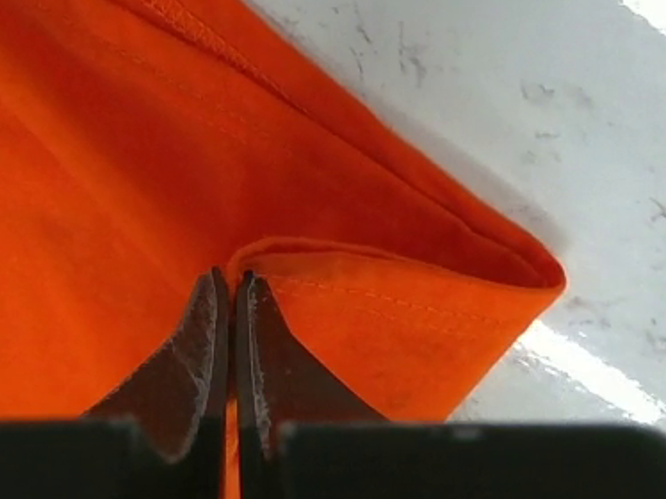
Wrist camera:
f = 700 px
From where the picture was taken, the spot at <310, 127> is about 184 millimetres away.
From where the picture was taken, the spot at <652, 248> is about 181 millimetres away.
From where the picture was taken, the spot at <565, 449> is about 36 millimetres away.
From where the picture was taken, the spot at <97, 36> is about 186 millimetres away.
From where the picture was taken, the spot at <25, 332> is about 244 millimetres away.
